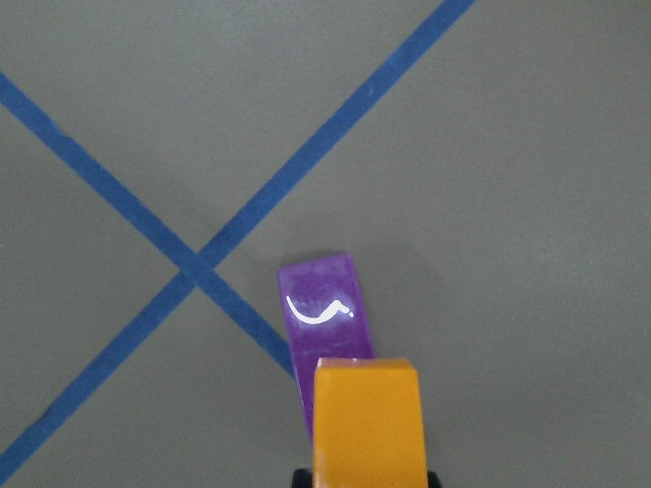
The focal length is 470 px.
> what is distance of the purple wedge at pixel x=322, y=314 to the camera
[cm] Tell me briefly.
Approximately 17.9 cm.
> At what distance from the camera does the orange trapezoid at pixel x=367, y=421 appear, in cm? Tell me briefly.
13.6 cm, roughly.
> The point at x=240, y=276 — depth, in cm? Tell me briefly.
Approximately 20.5 cm.
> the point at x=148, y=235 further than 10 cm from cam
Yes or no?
yes
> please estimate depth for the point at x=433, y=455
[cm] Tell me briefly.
The depth is 20.9 cm.
